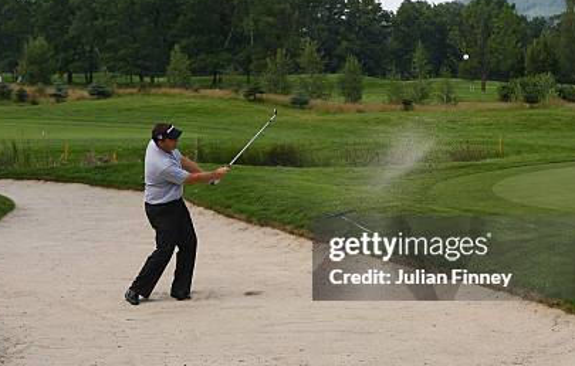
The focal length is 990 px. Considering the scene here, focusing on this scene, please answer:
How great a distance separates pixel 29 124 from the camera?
50.5 metres

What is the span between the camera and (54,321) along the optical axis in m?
11.9

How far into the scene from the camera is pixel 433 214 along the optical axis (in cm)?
1687

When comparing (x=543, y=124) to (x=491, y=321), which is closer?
(x=491, y=321)

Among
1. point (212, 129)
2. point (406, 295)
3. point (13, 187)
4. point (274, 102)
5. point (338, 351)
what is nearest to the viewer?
point (338, 351)

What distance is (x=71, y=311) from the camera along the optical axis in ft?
41.0

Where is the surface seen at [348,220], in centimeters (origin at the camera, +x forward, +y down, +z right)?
(1757, 66, 108)

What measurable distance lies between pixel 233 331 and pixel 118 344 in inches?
52.8

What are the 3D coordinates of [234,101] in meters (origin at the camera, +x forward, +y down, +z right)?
(67.69, -5.61, -3.61)

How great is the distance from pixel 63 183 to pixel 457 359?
1852cm

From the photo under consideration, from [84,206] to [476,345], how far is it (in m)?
14.1

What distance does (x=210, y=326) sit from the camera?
11.6 meters

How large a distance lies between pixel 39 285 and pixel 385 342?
19.0ft

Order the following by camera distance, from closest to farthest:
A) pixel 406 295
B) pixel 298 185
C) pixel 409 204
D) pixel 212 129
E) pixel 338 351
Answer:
1. pixel 338 351
2. pixel 406 295
3. pixel 409 204
4. pixel 298 185
5. pixel 212 129

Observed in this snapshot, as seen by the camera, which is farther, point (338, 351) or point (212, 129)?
point (212, 129)

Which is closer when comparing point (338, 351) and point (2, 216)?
point (338, 351)

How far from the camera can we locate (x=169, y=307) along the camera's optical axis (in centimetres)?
1270

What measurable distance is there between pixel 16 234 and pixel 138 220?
2709mm

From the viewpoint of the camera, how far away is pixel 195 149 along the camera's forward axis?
33.4m

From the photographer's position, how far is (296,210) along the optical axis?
1911cm

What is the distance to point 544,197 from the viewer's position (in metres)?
18.1

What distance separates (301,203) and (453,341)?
9.05m

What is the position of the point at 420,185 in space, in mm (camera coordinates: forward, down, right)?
(21739, 45, 2903)
